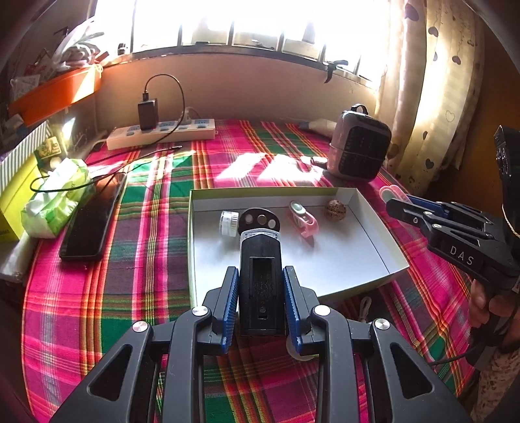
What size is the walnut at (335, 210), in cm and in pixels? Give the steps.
True size ≈ 2.8 cm
Opposite edges: (330, 220), (340, 202)
Size in the image = √((340 - 330)² + (220 - 202)²) = 21 px
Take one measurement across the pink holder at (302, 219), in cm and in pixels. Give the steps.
True size ≈ 5.0 cm
Opposite edges: (291, 201), (313, 234)
Size in the image = √((313 - 291)² + (234 - 201)²) = 40 px
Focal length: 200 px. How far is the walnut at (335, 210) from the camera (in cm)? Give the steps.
Depth = focal length × true size / size in the image = 200 × 2.8 / 21 = 26.7 cm
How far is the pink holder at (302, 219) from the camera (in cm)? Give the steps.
Depth = focal length × true size / size in the image = 200 × 5.0 / 40 = 25.0 cm
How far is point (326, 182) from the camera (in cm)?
34.8
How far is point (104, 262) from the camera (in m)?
0.17
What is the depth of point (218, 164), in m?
0.33
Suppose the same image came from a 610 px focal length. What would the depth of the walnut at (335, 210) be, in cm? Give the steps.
Depth = focal length × true size / size in the image = 610 × 2.8 / 21 = 81.3 cm
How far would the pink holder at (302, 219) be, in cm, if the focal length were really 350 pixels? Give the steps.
Depth = focal length × true size / size in the image = 350 × 5.0 / 40 = 43.8 cm
